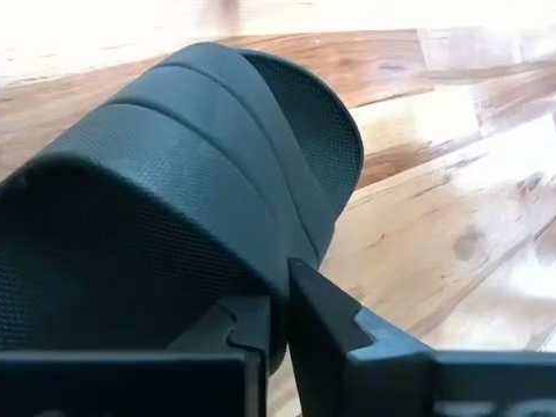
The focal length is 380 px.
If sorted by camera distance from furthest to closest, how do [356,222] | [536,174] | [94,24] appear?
[536,174]
[356,222]
[94,24]

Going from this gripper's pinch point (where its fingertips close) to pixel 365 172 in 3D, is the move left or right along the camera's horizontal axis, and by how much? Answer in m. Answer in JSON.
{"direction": "right", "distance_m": 0.049}

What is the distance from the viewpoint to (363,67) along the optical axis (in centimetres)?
23.1

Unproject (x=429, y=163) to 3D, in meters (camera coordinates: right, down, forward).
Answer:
(0.104, -0.031, 0.267)

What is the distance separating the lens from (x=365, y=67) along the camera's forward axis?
0.232 m

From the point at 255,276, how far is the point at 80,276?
0.050 metres

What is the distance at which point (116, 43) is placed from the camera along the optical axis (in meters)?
0.142

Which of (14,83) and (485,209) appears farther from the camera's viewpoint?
(485,209)

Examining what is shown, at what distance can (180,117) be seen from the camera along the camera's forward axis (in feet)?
0.308

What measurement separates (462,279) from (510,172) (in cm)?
12.4

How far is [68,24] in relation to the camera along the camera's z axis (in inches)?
5.19

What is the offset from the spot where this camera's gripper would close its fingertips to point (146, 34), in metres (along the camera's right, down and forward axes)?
(-0.056, -0.092, 0.040)

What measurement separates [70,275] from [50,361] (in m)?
0.073

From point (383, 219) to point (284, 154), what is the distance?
126 mm

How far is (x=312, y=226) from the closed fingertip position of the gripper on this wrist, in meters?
0.029

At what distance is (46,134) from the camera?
0.125 m

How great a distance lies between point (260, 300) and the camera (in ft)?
0.252

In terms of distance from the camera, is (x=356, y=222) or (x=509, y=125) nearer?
(x=356, y=222)

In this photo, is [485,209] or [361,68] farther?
[485,209]

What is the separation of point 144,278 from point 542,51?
0.471 meters

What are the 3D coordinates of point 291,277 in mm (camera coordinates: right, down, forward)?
(3, 17, 91)

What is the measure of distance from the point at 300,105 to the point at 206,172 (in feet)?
0.230

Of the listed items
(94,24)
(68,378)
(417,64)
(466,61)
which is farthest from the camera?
(466,61)

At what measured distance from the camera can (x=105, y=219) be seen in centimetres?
9.5

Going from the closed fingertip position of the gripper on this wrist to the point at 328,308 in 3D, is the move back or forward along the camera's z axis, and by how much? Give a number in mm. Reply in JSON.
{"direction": "back", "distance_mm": 36}

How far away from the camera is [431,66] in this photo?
27.8 centimetres

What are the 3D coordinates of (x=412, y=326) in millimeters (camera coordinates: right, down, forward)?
(84, 74, 241)
